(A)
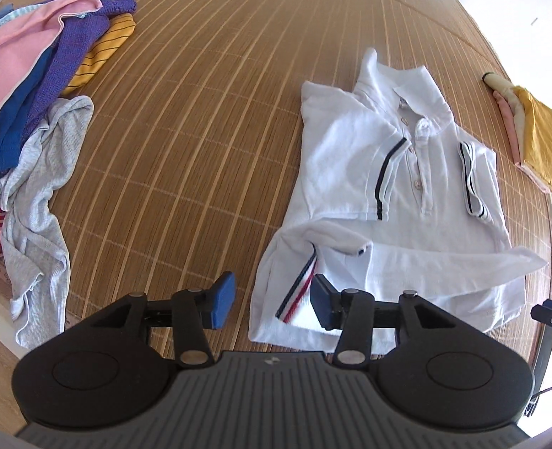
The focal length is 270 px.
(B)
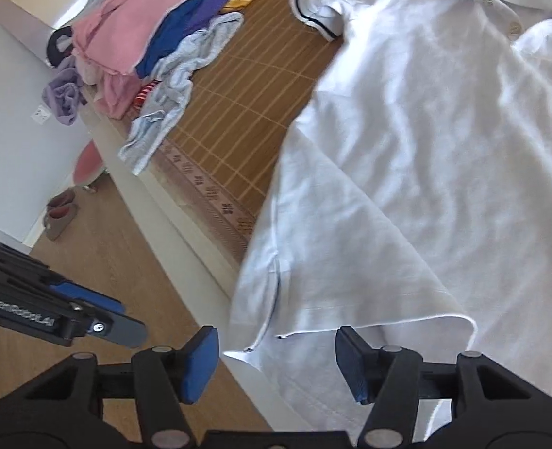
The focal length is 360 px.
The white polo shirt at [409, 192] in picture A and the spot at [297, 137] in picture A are one hundred forty-two millimetres apart.
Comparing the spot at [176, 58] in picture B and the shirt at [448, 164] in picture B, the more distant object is the spot at [176, 58] in picture B.
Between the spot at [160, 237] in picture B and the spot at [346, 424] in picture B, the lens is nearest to the spot at [346, 424] in picture B.
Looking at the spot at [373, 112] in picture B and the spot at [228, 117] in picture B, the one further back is the spot at [228, 117] in picture B.
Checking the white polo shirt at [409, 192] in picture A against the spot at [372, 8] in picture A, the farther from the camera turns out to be the spot at [372, 8] in picture A.
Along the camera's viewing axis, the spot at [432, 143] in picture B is two hundred fifty-four millimetres out.
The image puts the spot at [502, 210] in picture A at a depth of two hundred eighty-six millimetres.
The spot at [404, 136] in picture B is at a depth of two hundred seventy millimetres.
